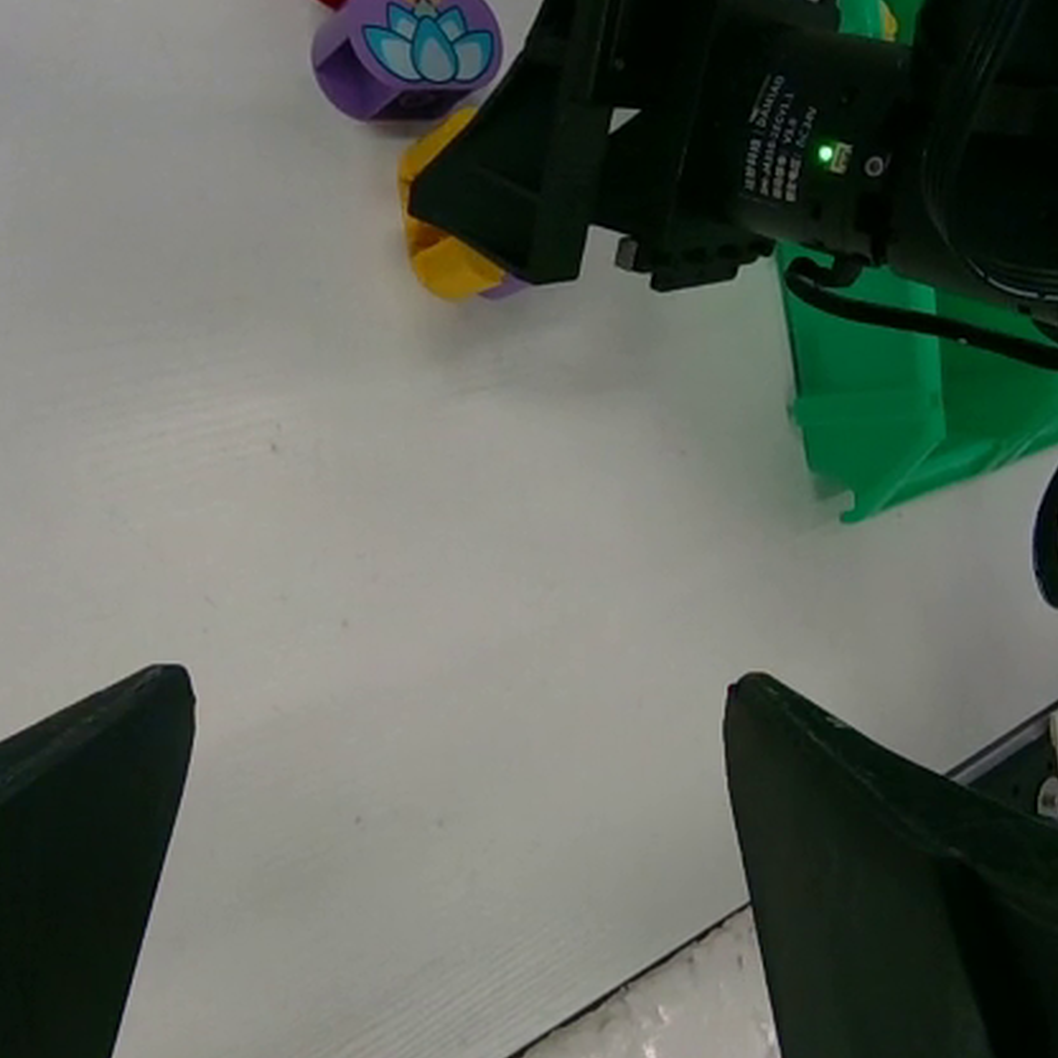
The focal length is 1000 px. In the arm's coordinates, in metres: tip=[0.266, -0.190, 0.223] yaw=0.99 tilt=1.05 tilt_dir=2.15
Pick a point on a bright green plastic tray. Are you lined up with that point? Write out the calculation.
Bright green plastic tray: pixel (909, 415)
Where the gripper would land if it went straight down: (112, 650)
Error right in the picture ≈ 0.315 m
Error up in the picture ≈ 0.099 m
Picture right, in the arm's axes = (cos(yaw), sin(yaw)) = (cos(0.99), sin(0.99)) = (0.549, 0.836)
Picture up, in the arm's axes = (-sin(yaw), cos(yaw)) = (-0.836, 0.549)
Move = error right × picture right + error up × picture up = 0.315 × (0.549, 0.836) + 0.099 × (-0.836, 0.549) = (0.090, 0.318) m
Goal = tip + move = (0.266, -0.190) + (0.090, 0.318) = (0.356, 0.128) m
Length of the move = √(0.090² + 0.318²) = 0.330 m
Lined up (within 0.02 m)? 0.330 ≥ 0.02, so no
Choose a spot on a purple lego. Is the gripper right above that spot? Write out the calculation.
Purple lego: pixel (410, 41)
Where the gripper would land if it went straight down: (112, 650)
Error right in the picture ≈ 0.084 m
Error up in the picture ≈ 0.208 m
Picture right, in the arm's axes = (cos(yaw), sin(yaw)) = (cos(0.99), sin(0.99)) = (0.549, 0.836)
Picture up, in the arm's axes = (-sin(yaw), cos(yaw)) = (-0.836, 0.549)
Move = error right × picture right + error up × picture up = 0.084 × (0.549, 0.836) + 0.208 × (-0.836, 0.549) = (-0.128, 0.184) m
Goal = tip + move = (0.266, -0.190) + (-0.128, 0.184) = (0.138, -0.006) m
Length of the move = √((-0.128)² + 0.184²) = 0.224 m
Lined up (within 0.02 m)? 0.224 ≥ 0.02, so no
